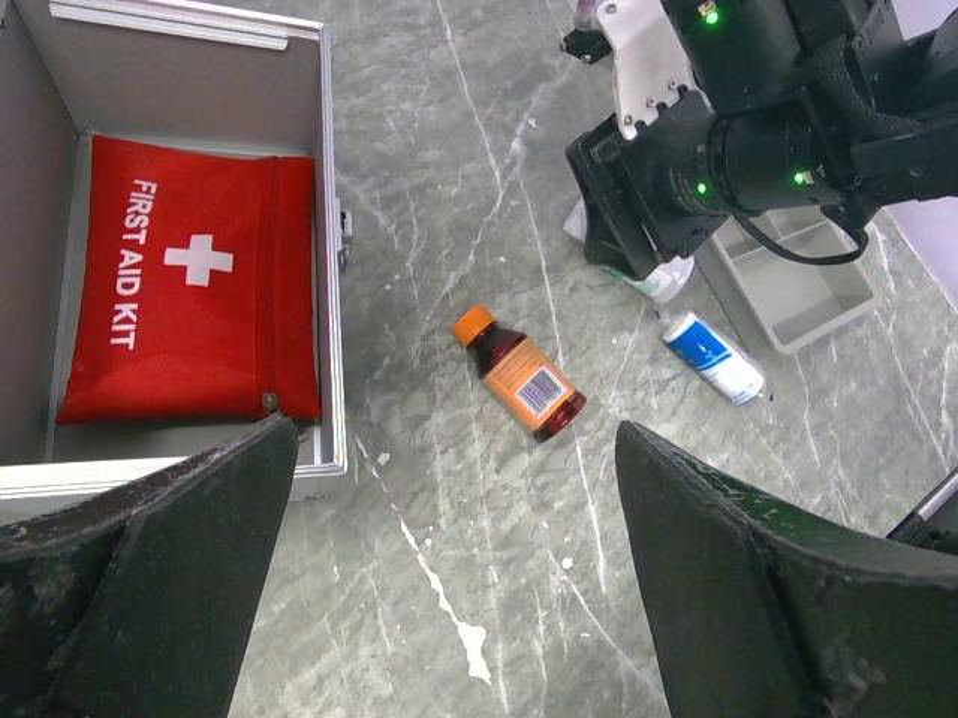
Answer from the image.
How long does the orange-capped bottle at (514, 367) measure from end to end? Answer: Around 9.9 cm, longest side.
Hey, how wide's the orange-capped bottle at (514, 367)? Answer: Around 4.1 cm, I'd say.
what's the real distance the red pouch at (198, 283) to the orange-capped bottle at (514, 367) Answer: Looks like 19.6 cm.
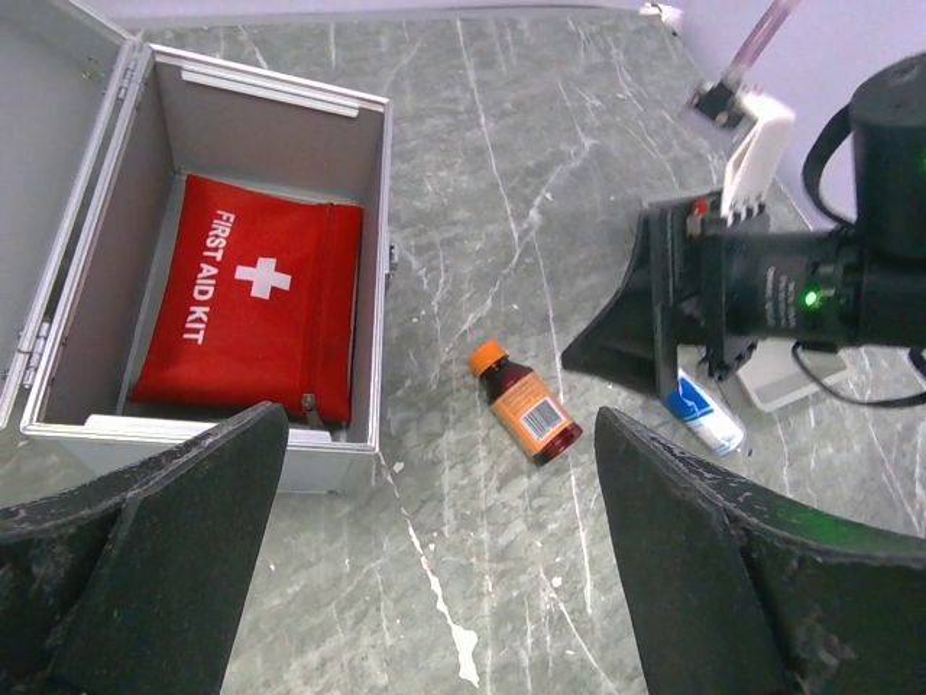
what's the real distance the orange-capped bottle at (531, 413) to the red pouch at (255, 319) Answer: Looks like 20.4 cm.
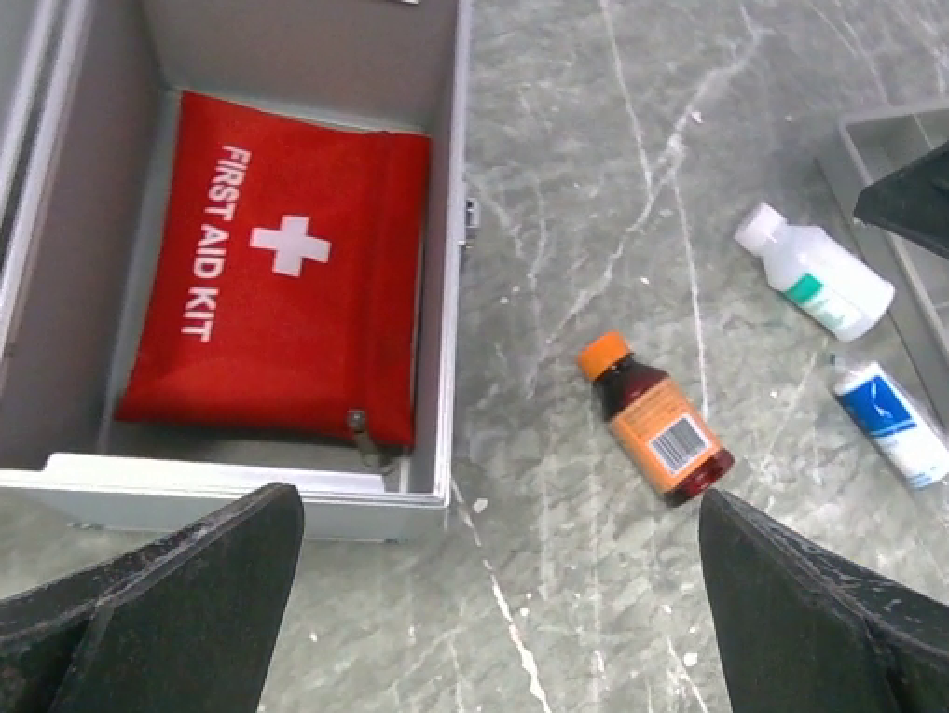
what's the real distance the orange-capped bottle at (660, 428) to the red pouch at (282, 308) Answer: Looks like 19.9 cm.
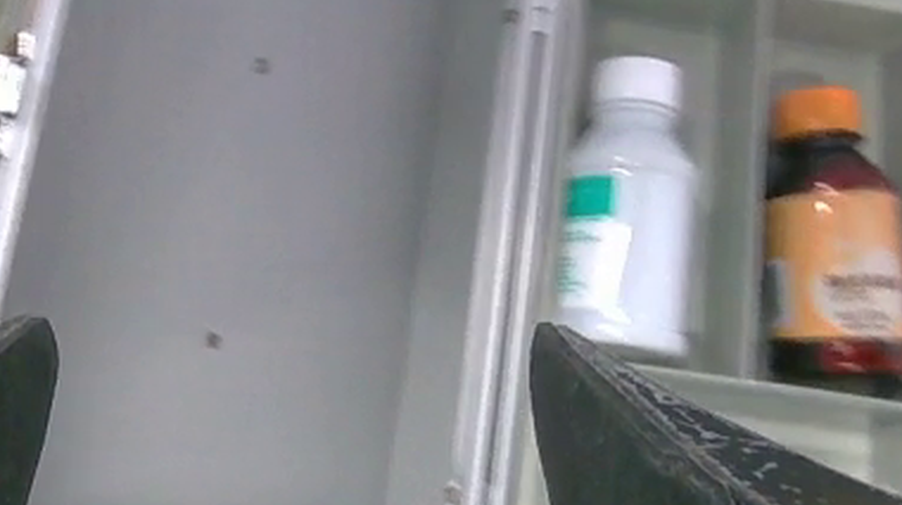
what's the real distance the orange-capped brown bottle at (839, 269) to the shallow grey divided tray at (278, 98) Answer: Looks like 19.0 cm.
